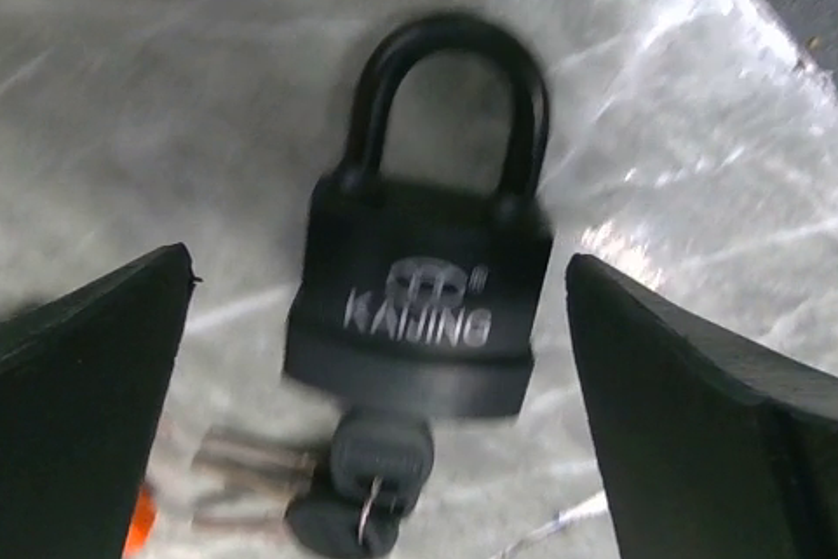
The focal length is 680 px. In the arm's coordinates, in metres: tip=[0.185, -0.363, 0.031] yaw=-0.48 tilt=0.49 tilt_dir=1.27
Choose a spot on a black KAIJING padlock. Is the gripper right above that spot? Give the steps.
Black KAIJING padlock: at (417, 300)
Spot straight below the gripper: (378, 268)
Gap right in the image ~ 0.009 m
Gap up in the image ~ -0.003 m
Image right, in the arm's axes = (cos(yaw), sin(yaw)) = (cos(-0.48), sin(-0.48)) = (0.887, -0.462)
Image up, in the arm's axes = (-sin(yaw), cos(yaw)) = (0.462, 0.887)
Move = gap right * image right + gap up * image up = 0.009 * (0.887, -0.462) + (-0.003) * (0.462, 0.887) = (0.007, -0.007) m
New position = tip + move = (0.185, -0.363) + (0.007, -0.007) = (0.192, -0.370) m
Length of the move = sqrt(0.007**2 + (-0.007)**2) = 0.010 m
Lined up (within 0.02 m)? 0.010 < 0.02, so yes
